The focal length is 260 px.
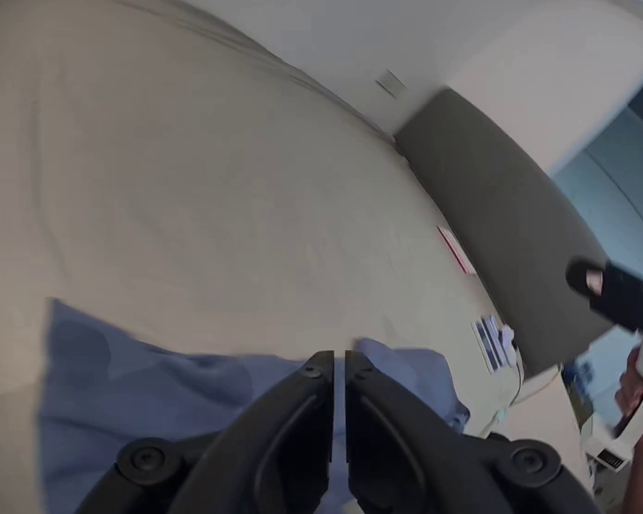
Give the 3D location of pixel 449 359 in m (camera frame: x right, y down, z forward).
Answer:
(0.246, 0.205, 0.451)

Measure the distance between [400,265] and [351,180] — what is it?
9.47 inches

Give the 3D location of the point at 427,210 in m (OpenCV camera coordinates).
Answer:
(0.438, -0.189, 1.015)

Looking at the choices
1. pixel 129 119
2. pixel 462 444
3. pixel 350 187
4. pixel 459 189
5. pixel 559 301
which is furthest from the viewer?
pixel 459 189

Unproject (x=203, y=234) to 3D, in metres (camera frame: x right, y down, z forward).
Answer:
(-0.124, -0.022, 0.259)

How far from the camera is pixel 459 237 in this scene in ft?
3.542

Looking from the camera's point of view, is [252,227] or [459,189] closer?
[252,227]

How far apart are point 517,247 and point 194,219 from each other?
1.105 metres

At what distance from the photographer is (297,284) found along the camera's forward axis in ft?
1.028

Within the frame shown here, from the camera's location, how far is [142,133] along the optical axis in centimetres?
26.1

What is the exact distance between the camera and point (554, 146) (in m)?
0.808

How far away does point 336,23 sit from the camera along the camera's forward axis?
90.0 cm

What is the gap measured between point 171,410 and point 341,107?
1262mm

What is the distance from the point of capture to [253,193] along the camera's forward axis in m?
0.351

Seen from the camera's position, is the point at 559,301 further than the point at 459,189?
No

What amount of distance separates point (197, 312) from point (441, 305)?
527 millimetres

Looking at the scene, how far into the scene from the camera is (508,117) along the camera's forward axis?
3.233 feet

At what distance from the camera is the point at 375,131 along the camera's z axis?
1.282 m

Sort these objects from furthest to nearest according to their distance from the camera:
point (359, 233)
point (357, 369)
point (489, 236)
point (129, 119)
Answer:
point (489, 236) → point (359, 233) → point (129, 119) → point (357, 369)

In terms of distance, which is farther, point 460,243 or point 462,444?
point 460,243

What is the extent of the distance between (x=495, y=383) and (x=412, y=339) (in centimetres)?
37.7

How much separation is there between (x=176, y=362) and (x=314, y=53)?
4.454 ft

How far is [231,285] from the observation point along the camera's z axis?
251mm
